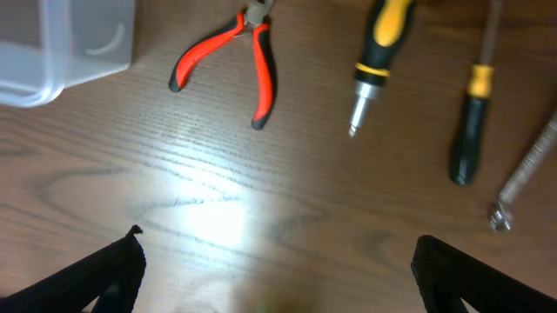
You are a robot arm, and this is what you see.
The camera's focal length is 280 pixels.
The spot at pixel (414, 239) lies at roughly 11.2 in from the camera.
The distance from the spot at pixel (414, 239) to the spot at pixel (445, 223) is 1.3 in.
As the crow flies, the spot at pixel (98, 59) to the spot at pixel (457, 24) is 10.2 in.
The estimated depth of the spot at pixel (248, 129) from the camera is 9.8 in.
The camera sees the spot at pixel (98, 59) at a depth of 7.2 in.
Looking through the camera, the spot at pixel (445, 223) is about 10.8 in away.
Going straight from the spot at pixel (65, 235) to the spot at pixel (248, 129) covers 9.1 in.
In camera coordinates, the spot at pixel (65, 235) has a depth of 11.7 in.
